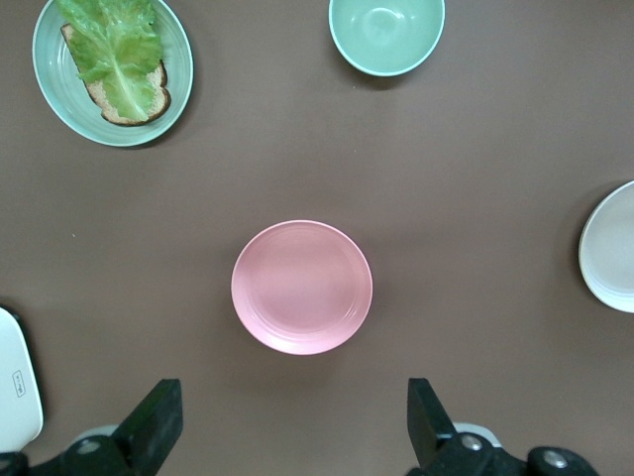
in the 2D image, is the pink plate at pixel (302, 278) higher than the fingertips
yes
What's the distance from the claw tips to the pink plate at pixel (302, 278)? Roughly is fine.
about 394 mm
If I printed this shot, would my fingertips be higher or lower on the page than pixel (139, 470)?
higher
